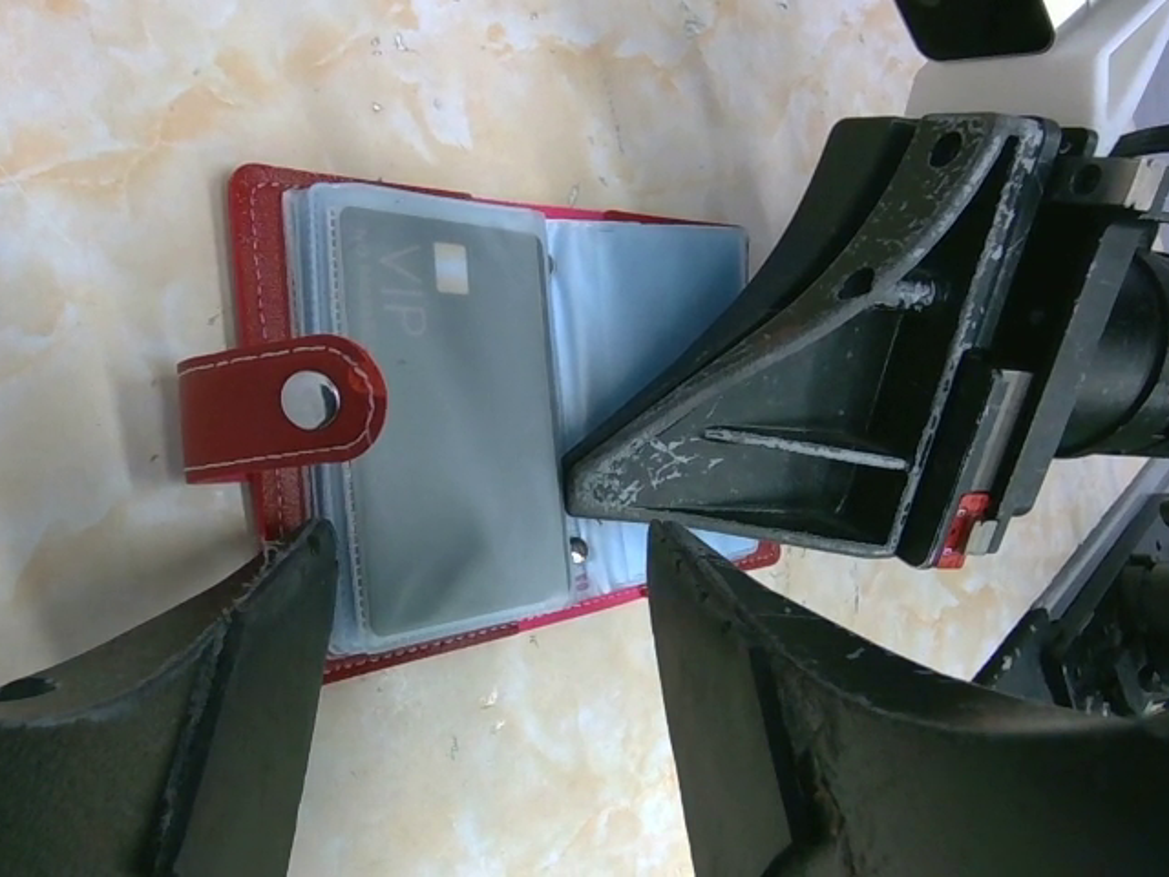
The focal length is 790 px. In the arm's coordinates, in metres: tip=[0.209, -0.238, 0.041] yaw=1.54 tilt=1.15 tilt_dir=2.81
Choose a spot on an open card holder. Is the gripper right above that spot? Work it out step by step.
Open card holder: at (249, 201)
Going straight down, the gripper lands at: (438, 545)
Offset right in the picture ≈ -0.044 m
Offset up in the picture ≈ 0.065 m
Picture right, in the arm's axes = (cos(yaw), sin(yaw)) = (cos(1.54), sin(1.54)) = (0.031, 1.000)
Picture up, in the arm's axes = (-sin(yaw), cos(yaw)) = (-1.000, 0.031)
Move = offset right × picture right + offset up × picture up = -0.044 × (0.031, 1.000) + 0.065 × (-1.000, 0.031) = (-0.066, -0.042) m
Goal = tip + move = (0.209, -0.238) + (-0.066, -0.042) = (0.143, -0.280) m
Length of the move = √((-0.066)² + (-0.042)²) = 0.078 m
Lined up (within 0.02 m)? 0.078 ≥ 0.02, so no
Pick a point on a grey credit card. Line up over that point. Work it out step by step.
Grey credit card: at (450, 421)
Going straight down, the gripper lands at: (438, 545)
Offset right in the picture ≈ 0.001 m
Offset up in the picture ≈ 0.026 m
Picture right, in the arm's axes = (cos(yaw), sin(yaw)) = (cos(1.54), sin(1.54)) = (0.031, 1.000)
Picture up, in the arm's axes = (-sin(yaw), cos(yaw)) = (-1.000, 0.031)
Move = offset right × picture right + offset up × picture up = 0.001 × (0.031, 1.000) + 0.026 × (-1.000, 0.031) = (-0.026, 0.002) m
Goal = tip + move = (0.209, -0.238) + (-0.026, 0.002) = (0.183, -0.236) m
Length of the move = √((-0.026)² + 0.002²) = 0.026 m
Already lined up (within 0.02 m)? 0.026 ≥ 0.02, so no
